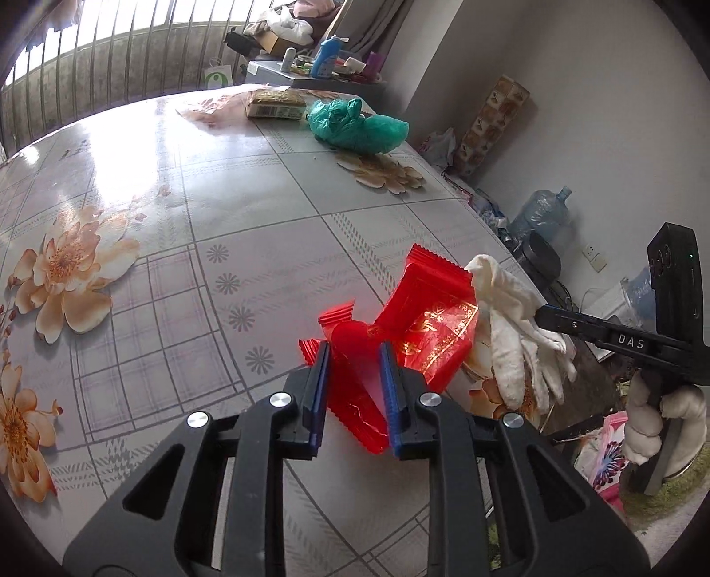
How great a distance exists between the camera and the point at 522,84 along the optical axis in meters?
1.103

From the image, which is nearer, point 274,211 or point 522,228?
point 274,211

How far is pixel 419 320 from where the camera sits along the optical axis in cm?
14.7

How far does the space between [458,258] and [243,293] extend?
18.6 centimetres

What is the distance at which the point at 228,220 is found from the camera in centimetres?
17.5

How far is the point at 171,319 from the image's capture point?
0.397ft

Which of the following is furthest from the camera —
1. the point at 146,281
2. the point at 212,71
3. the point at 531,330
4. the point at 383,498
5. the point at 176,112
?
the point at 212,71

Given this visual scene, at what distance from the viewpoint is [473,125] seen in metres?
1.307

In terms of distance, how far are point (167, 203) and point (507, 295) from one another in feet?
0.896

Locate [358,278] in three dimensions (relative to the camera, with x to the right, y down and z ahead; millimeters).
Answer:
(1, -3, 184)

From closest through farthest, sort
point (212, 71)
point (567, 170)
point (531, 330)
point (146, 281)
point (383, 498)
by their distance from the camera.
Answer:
point (383, 498) < point (146, 281) < point (531, 330) < point (567, 170) < point (212, 71)

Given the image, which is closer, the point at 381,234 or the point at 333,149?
the point at 381,234

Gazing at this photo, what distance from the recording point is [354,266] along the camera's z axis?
0.190 metres

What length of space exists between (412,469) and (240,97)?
41.9 cm

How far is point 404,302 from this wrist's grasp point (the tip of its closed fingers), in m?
0.041

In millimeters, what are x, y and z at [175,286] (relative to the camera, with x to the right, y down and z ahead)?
(-105, 2, 133)

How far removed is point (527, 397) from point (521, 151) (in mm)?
1695

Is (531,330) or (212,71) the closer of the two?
(531,330)

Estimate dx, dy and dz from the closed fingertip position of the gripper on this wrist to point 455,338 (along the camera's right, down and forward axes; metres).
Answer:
(0.051, -0.006, 0.002)

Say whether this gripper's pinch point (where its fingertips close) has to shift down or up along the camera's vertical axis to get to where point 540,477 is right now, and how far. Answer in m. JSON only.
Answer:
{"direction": "down", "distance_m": 0.018}

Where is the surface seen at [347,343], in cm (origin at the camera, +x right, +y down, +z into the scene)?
(-0.4, 2.9, 12.6)

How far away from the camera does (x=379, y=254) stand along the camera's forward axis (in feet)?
0.677

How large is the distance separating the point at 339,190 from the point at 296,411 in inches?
8.14

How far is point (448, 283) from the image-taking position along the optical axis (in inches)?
5.83

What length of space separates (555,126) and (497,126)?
0.387 m

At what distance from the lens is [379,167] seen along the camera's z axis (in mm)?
294

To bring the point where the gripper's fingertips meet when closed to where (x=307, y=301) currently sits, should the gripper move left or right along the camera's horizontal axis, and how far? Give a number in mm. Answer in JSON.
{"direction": "left", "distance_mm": 29}
